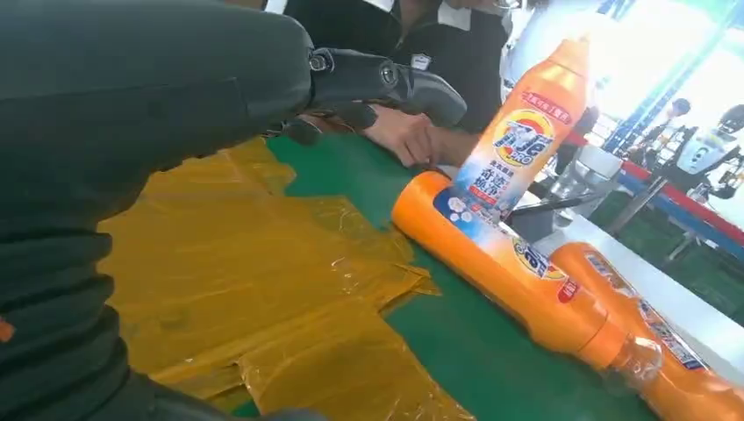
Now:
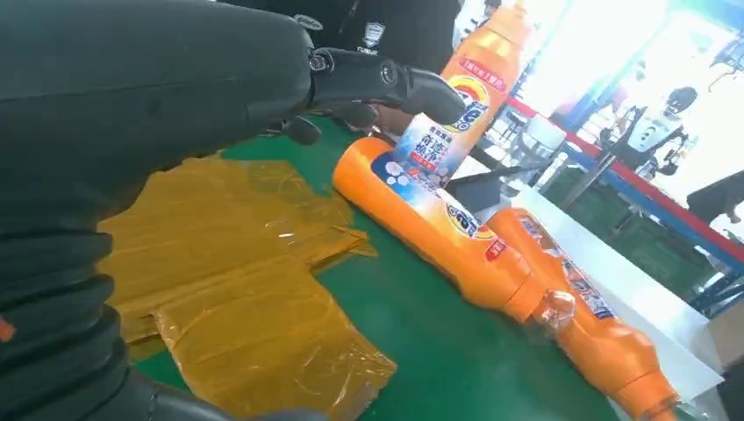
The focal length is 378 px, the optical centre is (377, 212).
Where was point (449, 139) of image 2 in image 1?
[511, 173]
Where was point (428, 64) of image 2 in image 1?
[474, 93]
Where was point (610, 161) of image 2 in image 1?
[661, 185]
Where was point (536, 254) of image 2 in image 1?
[607, 294]
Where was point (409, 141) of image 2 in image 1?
[467, 175]
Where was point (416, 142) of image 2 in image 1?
[475, 176]
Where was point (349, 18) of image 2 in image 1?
[396, 51]
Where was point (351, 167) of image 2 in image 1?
[412, 203]
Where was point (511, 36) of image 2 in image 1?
[576, 68]
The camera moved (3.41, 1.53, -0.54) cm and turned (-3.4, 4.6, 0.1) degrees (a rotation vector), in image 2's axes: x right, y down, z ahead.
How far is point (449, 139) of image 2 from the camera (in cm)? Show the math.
In image 1: (511, 173)
Lens distortion: small
Without the rotation = (511, 173) rotated by (3.4, -4.6, -0.1) degrees = (479, 151)
Parallax in x = 479 - 449 = 30 px
Pixels from centre = 479 - 377 = 102 px
Depth = (focal length * move right - pixels from centre * move ahead) / parallax = (378 * 3.41 - 102 * (-0.54)) / 30 = (1288.98 - (-55.08)) / 30 = 1344.06 / 30 = 44.8 cm
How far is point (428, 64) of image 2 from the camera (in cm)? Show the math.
In image 1: (474, 93)
Lens distortion: small
Without the rotation = (474, 93) rotated by (3.4, -4.6, -0.1) degrees = (444, 70)
Parallax in x = 444 - 428 = 16 px
Pixels from centre = 444 - 377 = 67 px
Depth = (focal length * move right - pixels from centre * move ahead) / parallax = (378 * 3.41 - 67 * (-0.54)) / 16 = (1288.98 - (-36.18)) / 16 = 1325.16 / 16 = 82.8 cm
